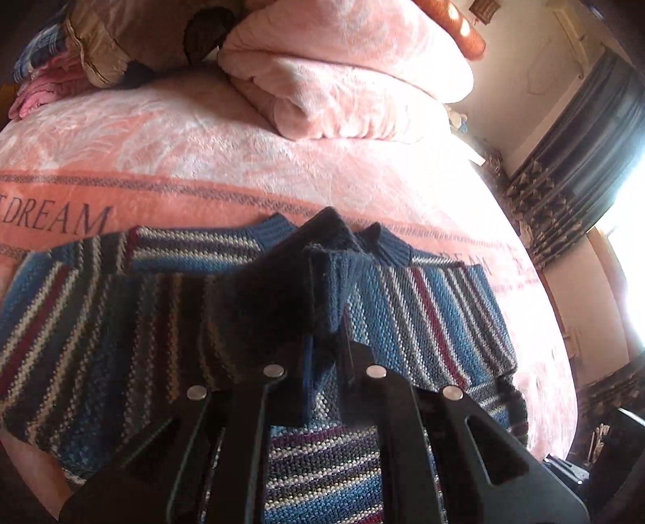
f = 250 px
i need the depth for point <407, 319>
Roughly 9.1 inches.
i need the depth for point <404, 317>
Roughly 9.1 inches.
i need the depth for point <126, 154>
Roughly 8.4 inches.
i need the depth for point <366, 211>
Roughly 13.2 inches.
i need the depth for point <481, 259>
Roughly 16.3 inches.
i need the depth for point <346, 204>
Roughly 12.8 inches.
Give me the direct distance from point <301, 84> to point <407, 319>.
Roughly 13.7 inches.
